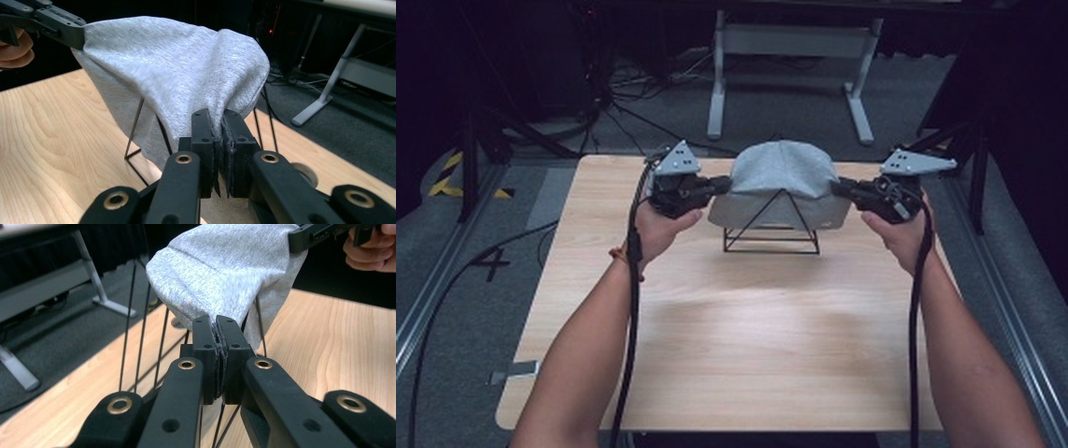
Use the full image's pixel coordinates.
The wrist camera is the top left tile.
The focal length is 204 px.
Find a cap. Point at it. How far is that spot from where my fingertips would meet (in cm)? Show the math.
Where the fingertips would meet: pixel (213, 123), depth: about 11.2 cm
Cap: pixel (178, 70), depth: about 17.8 cm
Forward = object depth - fingertip depth = 17.8 - 11.2 = 6.6 cm
Right of the fingertips: about -2.6 cm
Down from the fingertips: about -4.3 cm
Straight-line distance = sqrt(forward^2 + right^2 + down^2) = sqrt(6.6^2 + (-2.6)^2 + (-4.3)^2) = 8.3 cm
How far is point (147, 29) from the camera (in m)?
0.19
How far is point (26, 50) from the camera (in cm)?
23.6
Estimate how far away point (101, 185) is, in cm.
29.0
